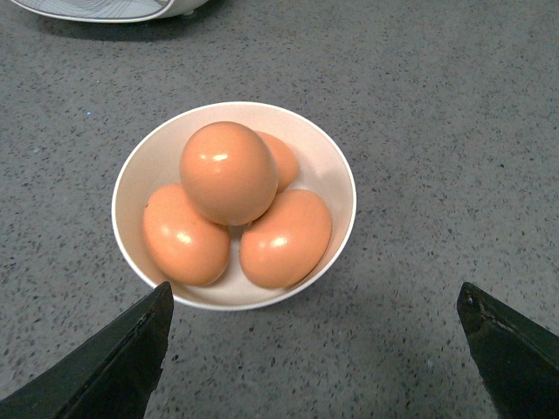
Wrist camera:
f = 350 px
> I'd like the distance from the camera to the egg at [189, 246].
~6.3 in
> How far does the hand need to go straight ahead to be even with the white bowl at [150, 168]?
~3.8 in
> The white bowl at [150, 168], relative to the gripper: left side or right side?
Left
> What's the left-right separation from the fingertips to the egg at [189, 246]?
Left 2.0 in
